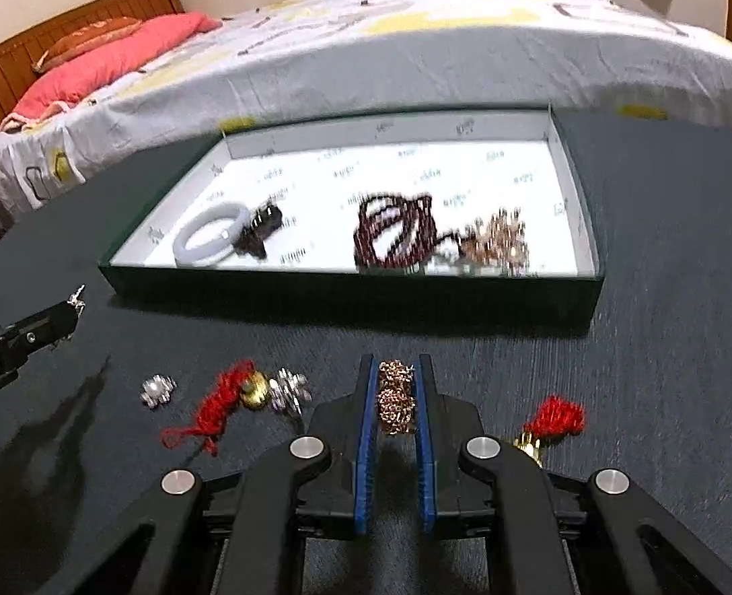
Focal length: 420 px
[request] I need to know if the spot at (507,111) is closer than 30in to the camera.
[reply] Yes
[request] Give me the depth of the coppery brooch seen at (395,397). Use a full sentence.
[reply] Along the camera's viewing axis, the coppery brooch seen at (395,397) is 5.1in out.
[request] Let me know the depth of the spot at (459,484). Use a full sentence.
[reply] Looking through the camera, the spot at (459,484) is about 2.8in away.
[request] Does the spot at (204,377) or the spot at (579,295) sit farther from the camera? Use a full sentence.
[reply] Of the spot at (204,377) and the spot at (579,295), the more distant from the viewpoint is the spot at (204,377).
